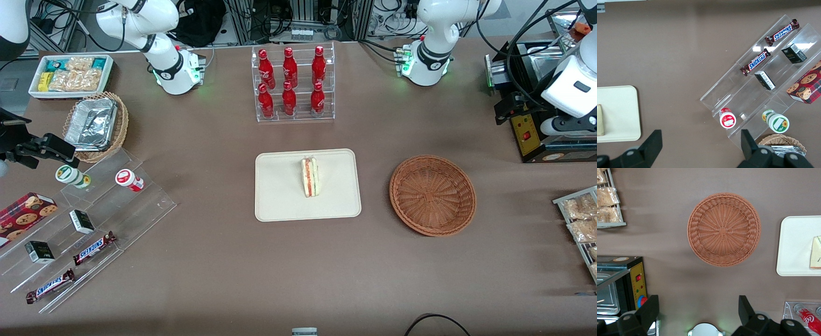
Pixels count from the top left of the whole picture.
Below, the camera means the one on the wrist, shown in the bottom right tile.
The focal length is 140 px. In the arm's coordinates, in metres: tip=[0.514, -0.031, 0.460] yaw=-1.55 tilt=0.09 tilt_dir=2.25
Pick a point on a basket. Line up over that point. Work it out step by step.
Basket: at (724, 229)
Where the gripper would land: (714, 243)
Offset right in the picture ≈ 0.043 m
Offset up in the picture ≈ 0.061 m
Picture right, in the arm's axes = (cos(yaw), sin(yaw)) = (cos(-1.55), sin(-1.55)) = (0.021, -1.000)
Picture up, in the arm's axes = (-sin(yaw), cos(yaw)) = (1.000, 0.021)
Move = offset right × picture right + offset up × picture up = 0.043 × (0.021, -1.000) + 0.061 × (1.000, 0.021) = (0.062, -0.042) m
New position = tip + move = (0.514, -0.031) + (0.062, -0.042) = (0.576, -0.073) m
Distance to move = √(0.062² + (-0.042)²) = 0.075 m
Already lined up (within 0.02 m)? 0.075 ≥ 0.02, so no
